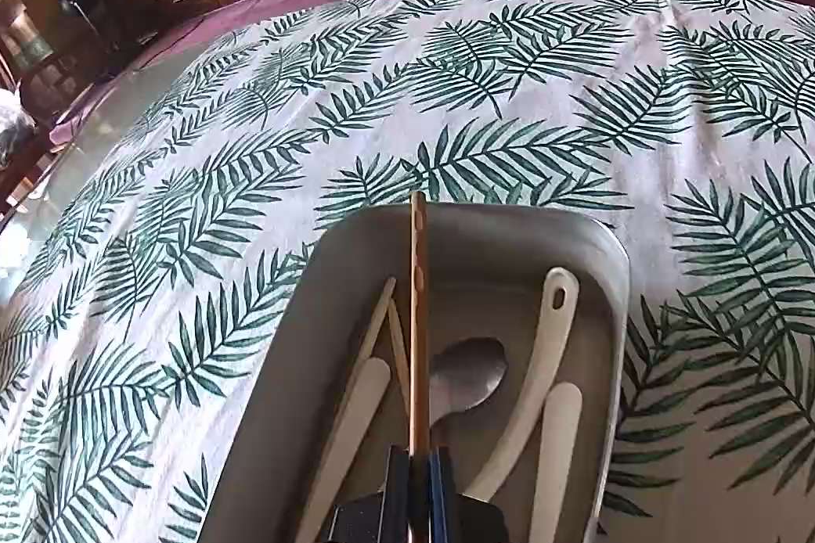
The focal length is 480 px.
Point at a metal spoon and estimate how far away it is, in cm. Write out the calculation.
Pixel: (469, 372)
Edge pixels: (450, 345), (477, 407)
Apparent span = √((477 − 450)² + (407 − 345)²) = 68 px
Actual span ≈ 3.0 cm
Distance from the camera = focal length × actual span ÷ apparent span = 480 × 3.0 ÷ 68 = 21.2 cm
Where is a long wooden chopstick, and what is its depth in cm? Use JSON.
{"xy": [418, 286], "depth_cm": 15.2}
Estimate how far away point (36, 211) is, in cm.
49.8
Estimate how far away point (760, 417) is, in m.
0.159
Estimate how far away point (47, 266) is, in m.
0.398
